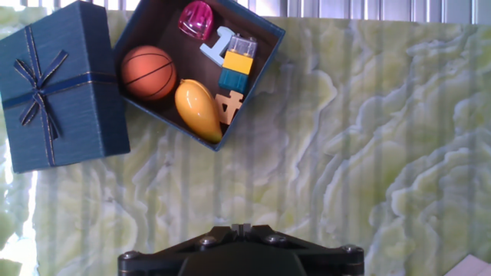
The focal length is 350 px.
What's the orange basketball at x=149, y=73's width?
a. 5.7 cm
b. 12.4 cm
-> a.
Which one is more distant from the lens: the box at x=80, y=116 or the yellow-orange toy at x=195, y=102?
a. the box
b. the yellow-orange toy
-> b.
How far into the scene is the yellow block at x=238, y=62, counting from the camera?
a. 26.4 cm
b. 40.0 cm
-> b.
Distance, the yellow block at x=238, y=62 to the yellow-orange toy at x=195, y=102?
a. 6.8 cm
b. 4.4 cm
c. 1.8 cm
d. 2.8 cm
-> a.
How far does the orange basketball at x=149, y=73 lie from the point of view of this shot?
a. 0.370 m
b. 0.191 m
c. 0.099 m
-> a.
